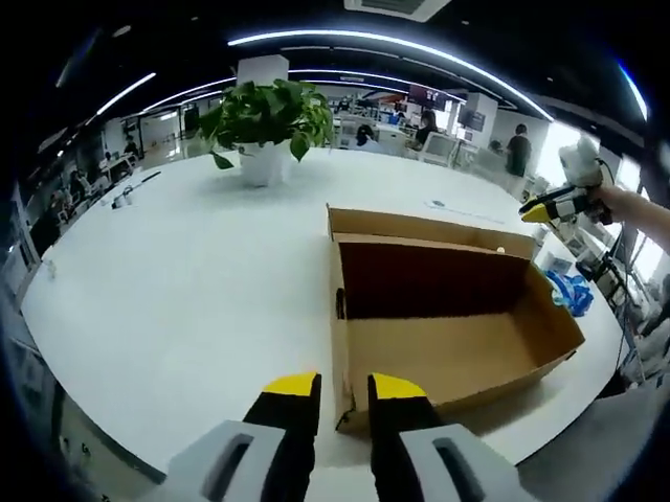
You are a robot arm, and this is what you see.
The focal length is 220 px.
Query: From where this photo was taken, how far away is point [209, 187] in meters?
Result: 0.525
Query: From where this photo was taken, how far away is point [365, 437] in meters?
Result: 0.156
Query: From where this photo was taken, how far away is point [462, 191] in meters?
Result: 0.713
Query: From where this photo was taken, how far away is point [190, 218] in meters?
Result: 0.394
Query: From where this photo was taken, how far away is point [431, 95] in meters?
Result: 2.199
